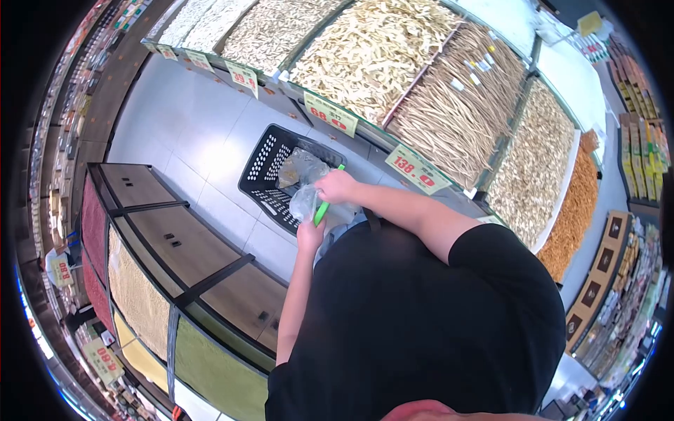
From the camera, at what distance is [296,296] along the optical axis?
47.0 cm

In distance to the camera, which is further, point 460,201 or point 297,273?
point 460,201

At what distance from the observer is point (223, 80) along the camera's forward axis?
1228mm

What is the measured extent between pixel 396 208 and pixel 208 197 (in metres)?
1.70

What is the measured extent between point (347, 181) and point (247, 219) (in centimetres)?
120.8

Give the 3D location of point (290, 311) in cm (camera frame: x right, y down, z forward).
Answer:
(-12.6, 20.7, 44.4)

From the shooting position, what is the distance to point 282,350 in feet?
1.22

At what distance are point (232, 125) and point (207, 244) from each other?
926 millimetres

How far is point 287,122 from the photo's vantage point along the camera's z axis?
137.9cm

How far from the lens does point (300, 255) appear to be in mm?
556

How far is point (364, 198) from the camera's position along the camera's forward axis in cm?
52.5

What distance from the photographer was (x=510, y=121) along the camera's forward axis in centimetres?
60.6

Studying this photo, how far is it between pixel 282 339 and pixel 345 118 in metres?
0.64

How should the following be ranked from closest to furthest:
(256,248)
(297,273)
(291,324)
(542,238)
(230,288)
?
1. (291,324)
2. (297,273)
3. (542,238)
4. (230,288)
5. (256,248)

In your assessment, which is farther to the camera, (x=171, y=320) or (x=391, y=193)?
(x=171, y=320)

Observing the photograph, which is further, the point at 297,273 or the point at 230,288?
the point at 230,288

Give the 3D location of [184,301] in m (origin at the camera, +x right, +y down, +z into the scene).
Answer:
(-0.713, 0.362, 0.698)

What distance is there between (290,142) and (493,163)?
110.5 centimetres

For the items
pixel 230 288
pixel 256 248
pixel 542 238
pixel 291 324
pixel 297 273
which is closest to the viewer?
pixel 291 324

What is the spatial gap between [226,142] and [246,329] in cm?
141.6

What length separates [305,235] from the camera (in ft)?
1.91

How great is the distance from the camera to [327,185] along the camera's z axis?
587 millimetres

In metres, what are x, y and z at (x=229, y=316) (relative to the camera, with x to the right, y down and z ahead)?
(-0.545, 0.451, 0.824)
